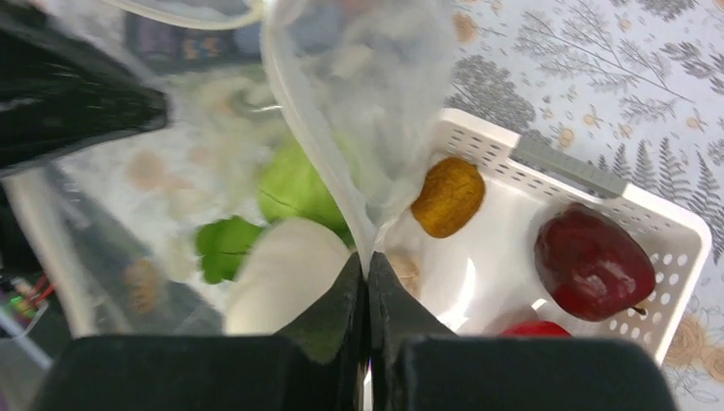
- Now find how far the surface at 0,273 is from the surface at 613,54. In centimeters, please. Just the number.
= 57
- is the surface at 506,166 further away than 60 cm from cam
= no
- How far into the scene is the surface at 51,145, counting from the camera, in centimeters? Just the number.
= 15
- Estimate the distance from the camera to the surface at 641,279. In centimeters, please. Just the number.
= 29
- How far is the surface at 641,279 to the surface at 51,145, in centimeters? Just the number.
= 34
- depth from camera for the surface at 613,54
In centimeters, please. Just the number.
= 38
